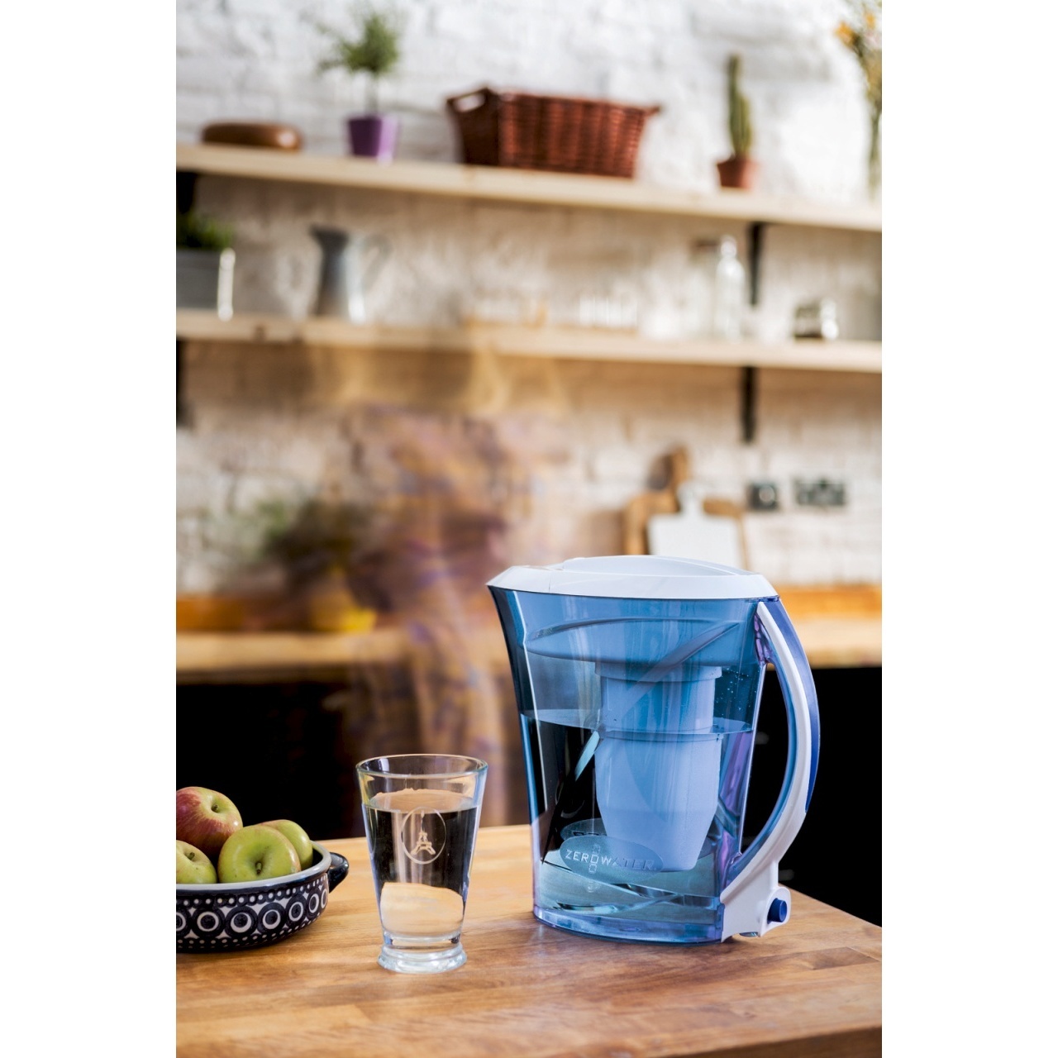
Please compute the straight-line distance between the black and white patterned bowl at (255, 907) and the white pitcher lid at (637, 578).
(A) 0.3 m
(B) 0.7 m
A

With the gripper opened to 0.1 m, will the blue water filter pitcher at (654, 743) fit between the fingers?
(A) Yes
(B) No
B

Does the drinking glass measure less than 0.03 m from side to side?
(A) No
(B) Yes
A

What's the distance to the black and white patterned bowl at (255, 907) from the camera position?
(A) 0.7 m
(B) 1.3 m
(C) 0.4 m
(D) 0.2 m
B

